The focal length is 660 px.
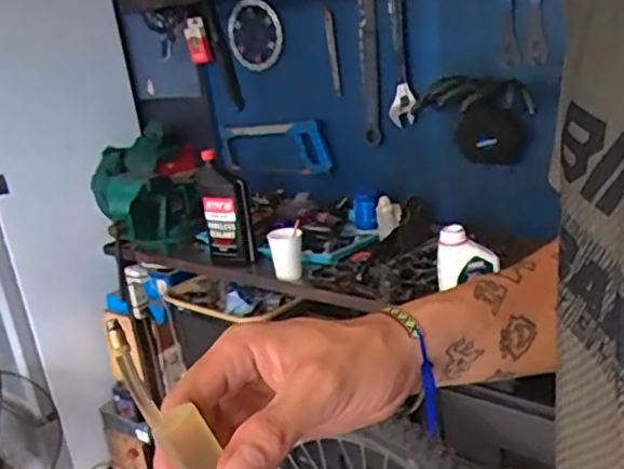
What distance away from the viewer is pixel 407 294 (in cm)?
116.2

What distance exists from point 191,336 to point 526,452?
859mm

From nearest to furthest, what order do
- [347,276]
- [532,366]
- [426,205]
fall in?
[532,366], [347,276], [426,205]

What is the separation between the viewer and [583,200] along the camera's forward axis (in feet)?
0.929

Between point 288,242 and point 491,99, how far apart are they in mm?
502

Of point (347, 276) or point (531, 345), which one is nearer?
point (531, 345)

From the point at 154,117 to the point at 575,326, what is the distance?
1974 millimetres

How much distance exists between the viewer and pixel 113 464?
2.310 metres

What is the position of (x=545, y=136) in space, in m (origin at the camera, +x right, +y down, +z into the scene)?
(0.471, -0.197, 1.326)

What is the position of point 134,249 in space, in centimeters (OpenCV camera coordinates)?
(-45.0, 3.7, 166.6)

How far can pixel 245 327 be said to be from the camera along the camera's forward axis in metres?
0.333

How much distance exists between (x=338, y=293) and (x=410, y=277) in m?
0.147

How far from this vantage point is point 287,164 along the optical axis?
180.1 cm

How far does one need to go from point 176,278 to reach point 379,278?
982mm

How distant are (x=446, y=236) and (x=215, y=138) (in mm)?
1117

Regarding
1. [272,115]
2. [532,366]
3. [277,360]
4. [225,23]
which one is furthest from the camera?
[272,115]

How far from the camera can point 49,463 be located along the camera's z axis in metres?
2.020

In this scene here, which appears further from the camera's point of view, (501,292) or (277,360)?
(501,292)

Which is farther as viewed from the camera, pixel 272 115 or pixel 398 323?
pixel 272 115

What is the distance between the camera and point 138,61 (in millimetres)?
2110

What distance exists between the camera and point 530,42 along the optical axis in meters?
1.256

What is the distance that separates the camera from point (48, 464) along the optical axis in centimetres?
202.4

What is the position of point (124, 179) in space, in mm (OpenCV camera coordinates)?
(-478, -139, 1679)
